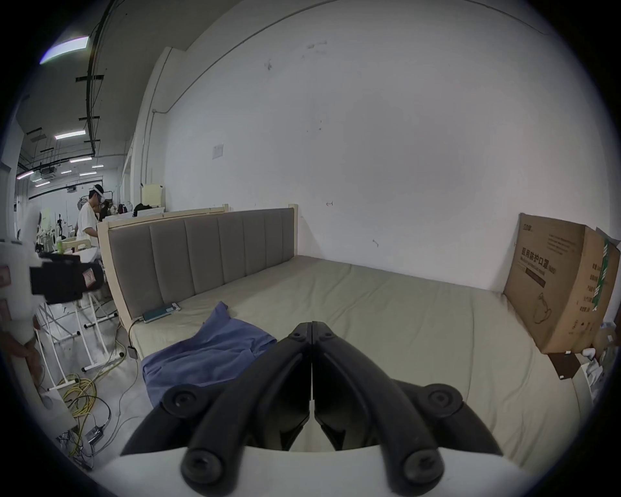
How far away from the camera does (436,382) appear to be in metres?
0.31

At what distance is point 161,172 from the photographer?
279.0 centimetres

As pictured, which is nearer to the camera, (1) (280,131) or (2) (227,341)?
(2) (227,341)

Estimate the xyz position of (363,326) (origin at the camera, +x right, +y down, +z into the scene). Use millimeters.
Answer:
(179, 264, 571)

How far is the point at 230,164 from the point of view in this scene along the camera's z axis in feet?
5.30

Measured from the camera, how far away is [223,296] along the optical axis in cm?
73.6

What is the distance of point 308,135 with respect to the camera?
1155 mm

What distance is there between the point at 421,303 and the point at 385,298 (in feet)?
0.55

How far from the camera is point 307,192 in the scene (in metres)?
1.26

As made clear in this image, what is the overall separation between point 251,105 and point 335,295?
179.1 centimetres

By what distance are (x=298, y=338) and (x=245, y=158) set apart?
1768 millimetres

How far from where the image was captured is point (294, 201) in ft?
4.36

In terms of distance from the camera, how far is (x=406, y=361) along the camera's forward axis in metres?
0.40

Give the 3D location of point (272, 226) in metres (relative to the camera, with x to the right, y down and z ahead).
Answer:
(-0.236, -0.141, 1.109)

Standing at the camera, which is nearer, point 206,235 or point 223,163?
point 206,235

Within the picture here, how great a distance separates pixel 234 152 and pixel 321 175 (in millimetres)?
1004

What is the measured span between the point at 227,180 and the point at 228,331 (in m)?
1.62

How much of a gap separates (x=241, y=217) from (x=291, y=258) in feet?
1.70

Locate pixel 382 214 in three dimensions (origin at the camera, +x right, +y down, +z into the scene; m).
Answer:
(0.434, -0.209, 1.036)

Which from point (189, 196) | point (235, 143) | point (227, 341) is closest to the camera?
point (227, 341)

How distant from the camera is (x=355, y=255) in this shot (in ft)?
3.88

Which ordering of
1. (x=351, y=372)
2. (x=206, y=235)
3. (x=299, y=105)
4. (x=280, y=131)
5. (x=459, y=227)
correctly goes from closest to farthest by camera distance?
1. (x=351, y=372)
2. (x=206, y=235)
3. (x=459, y=227)
4. (x=299, y=105)
5. (x=280, y=131)

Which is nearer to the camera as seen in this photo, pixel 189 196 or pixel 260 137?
pixel 260 137
